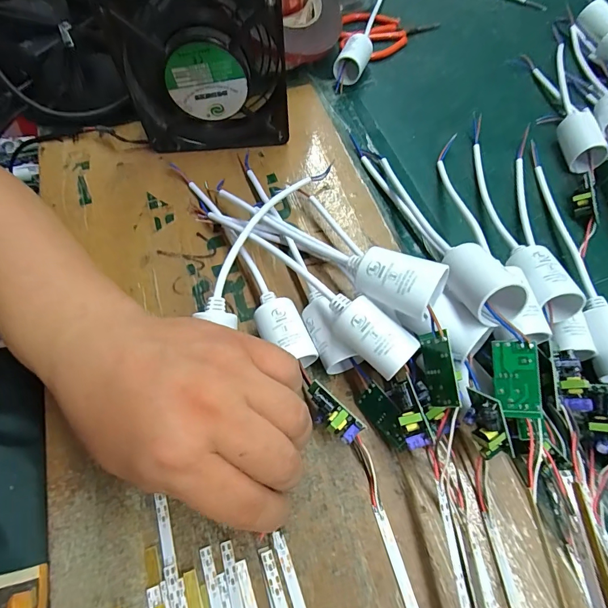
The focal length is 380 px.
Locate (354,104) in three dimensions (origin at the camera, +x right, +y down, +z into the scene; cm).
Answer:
(5.0, -19.5, 37.6)

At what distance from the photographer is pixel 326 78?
388 millimetres

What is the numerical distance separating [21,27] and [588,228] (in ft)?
1.64

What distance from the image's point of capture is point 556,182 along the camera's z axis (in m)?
0.32

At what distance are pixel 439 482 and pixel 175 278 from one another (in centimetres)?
21.5

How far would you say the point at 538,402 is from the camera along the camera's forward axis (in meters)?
0.19

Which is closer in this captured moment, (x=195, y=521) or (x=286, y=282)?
(x=195, y=521)

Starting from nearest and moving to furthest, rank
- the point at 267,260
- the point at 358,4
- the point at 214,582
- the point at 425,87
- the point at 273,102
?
the point at 214,582
the point at 267,260
the point at 273,102
the point at 425,87
the point at 358,4

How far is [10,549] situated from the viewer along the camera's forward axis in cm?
19.7

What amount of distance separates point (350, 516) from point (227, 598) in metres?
0.07

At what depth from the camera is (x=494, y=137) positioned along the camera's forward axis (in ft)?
1.16

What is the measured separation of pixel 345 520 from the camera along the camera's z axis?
21.1 cm

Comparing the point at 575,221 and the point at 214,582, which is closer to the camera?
the point at 214,582

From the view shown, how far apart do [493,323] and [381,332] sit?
0.06 metres

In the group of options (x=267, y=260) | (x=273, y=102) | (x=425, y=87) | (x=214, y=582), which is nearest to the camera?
(x=214, y=582)

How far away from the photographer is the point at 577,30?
0.41 metres

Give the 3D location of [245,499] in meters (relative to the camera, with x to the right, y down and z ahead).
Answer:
(-0.025, 0.084, 0.164)

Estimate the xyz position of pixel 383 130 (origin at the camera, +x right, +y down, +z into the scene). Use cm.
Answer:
(7.3, -16.0, 35.3)

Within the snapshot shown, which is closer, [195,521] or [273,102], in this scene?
[195,521]

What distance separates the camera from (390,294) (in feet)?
0.67

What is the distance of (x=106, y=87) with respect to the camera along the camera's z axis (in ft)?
1.15

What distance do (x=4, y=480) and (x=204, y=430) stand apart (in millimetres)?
145

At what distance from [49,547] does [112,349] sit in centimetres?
12.2
